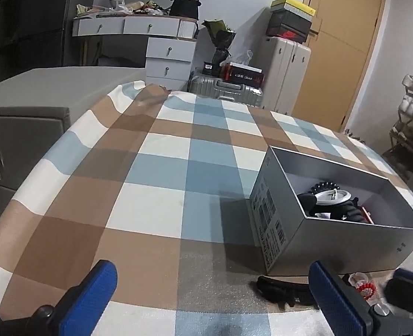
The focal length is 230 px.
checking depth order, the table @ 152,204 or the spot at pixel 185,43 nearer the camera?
The table @ 152,204 is in front.

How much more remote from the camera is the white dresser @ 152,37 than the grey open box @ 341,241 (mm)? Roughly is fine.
1265mm farther.

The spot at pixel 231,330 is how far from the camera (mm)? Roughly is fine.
Estimated at 117mm.

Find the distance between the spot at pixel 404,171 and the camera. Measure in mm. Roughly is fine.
The spot at pixel 404,171 sits about 1175mm away.

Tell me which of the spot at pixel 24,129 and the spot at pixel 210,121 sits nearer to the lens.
The spot at pixel 24,129 sits closer.

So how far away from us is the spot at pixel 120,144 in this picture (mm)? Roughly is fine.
Roughly 287mm from the viewpoint.

